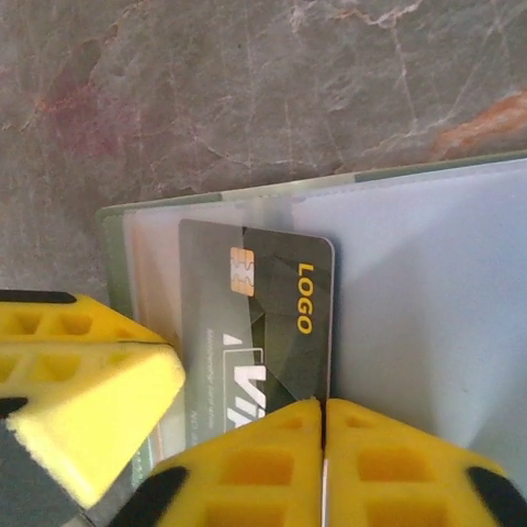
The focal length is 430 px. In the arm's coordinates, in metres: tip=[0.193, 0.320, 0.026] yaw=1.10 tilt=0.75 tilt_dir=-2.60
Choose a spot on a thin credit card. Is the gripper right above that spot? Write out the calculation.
Thin credit card: pixel (257, 286)
Where the gripper would land: (353, 406)
Gap right in the image ≈ -0.021 m
Gap up in the image ≈ 0.028 m
Image right, in the arm's axes = (cos(yaw), sin(yaw)) = (cos(1.10), sin(1.10)) = (0.454, 0.891)
Image up, in the arm's axes = (-sin(yaw), cos(yaw)) = (-0.891, 0.454)
Move = gap right × image right + gap up × image up = -0.021 × (0.454, 0.891) + 0.028 × (-0.891, 0.454) = (-0.034, -0.006) m
Target = tip + move = (0.193, 0.320) + (-0.034, -0.006) = (0.159, 0.314) m
Length of the move = √((-0.034)² + (-0.006)²) = 0.035 m
Lined up (within 0.02 m)? 0.035 ≥ 0.02, so no
